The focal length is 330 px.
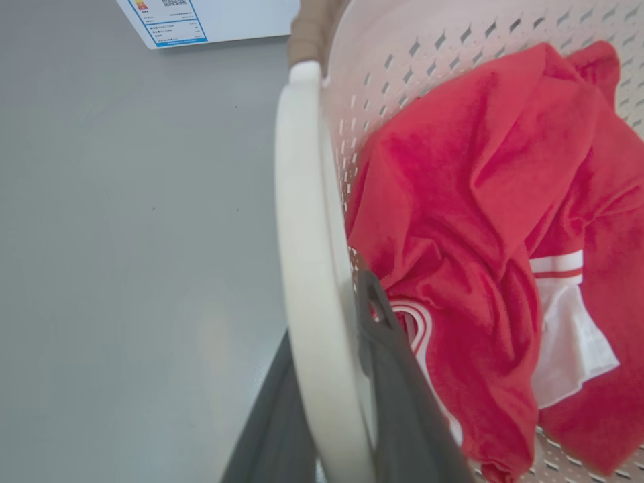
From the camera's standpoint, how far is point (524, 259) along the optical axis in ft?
0.407

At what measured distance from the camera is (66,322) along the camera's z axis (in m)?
0.209

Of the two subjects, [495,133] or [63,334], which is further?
[63,334]

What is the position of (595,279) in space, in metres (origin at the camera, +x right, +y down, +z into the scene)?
(0.123, 0.017, 0.135)

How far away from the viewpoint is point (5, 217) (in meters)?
0.222

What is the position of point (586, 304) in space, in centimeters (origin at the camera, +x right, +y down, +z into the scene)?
(12.0, 2.9, 13.6)

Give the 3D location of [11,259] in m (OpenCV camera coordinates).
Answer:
(-0.197, 0.012, 0.217)

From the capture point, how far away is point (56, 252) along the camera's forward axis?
21.8 centimetres

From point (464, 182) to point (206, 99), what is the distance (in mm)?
192

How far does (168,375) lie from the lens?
20.7cm

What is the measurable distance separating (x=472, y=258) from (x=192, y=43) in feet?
0.764

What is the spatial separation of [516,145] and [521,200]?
25 millimetres

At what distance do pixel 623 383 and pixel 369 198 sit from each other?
0.455ft

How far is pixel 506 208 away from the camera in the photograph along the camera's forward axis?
127 mm

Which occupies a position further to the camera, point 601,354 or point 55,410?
point 55,410

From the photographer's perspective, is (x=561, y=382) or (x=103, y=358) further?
(x=103, y=358)

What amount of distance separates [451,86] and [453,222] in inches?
2.35

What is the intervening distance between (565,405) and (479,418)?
0.166 feet

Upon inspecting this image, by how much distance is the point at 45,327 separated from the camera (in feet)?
0.683

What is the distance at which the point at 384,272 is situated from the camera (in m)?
0.131

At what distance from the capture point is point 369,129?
144 millimetres
